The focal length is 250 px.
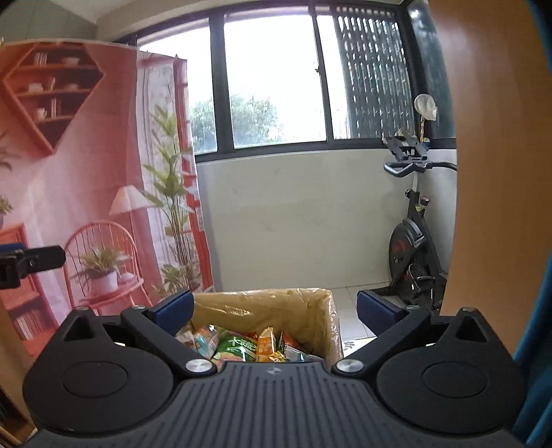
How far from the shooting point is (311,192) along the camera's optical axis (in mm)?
1690

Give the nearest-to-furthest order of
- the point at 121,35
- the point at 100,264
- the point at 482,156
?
the point at 482,156
the point at 100,264
the point at 121,35

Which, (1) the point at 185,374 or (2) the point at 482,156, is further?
(2) the point at 482,156

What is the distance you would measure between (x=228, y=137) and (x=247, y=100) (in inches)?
12.31

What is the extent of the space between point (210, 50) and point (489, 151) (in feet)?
6.474

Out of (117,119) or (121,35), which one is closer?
(117,119)

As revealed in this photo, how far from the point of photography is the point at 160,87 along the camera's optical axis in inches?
46.82

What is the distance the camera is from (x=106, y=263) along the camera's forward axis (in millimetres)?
1004

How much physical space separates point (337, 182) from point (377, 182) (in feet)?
0.921

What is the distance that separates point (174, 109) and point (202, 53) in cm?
74.2

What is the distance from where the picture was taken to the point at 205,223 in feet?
5.869

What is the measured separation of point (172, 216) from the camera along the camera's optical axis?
1351 mm

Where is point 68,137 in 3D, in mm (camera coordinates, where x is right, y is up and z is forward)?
(-874, 388, 787)

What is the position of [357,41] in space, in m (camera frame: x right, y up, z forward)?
(0.654, 1.452, 1.534)

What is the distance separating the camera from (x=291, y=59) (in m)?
1.606

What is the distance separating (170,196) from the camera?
1.335m

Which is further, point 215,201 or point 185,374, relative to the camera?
point 215,201

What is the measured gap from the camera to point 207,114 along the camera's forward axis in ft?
5.705

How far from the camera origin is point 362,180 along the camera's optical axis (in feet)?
5.390

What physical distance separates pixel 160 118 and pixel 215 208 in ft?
2.435

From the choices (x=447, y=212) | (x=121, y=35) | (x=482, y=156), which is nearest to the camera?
(x=482, y=156)

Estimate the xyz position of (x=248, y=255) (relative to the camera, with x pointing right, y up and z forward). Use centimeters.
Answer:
(-17.6, -19.4, 182.3)

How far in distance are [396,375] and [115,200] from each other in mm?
1265
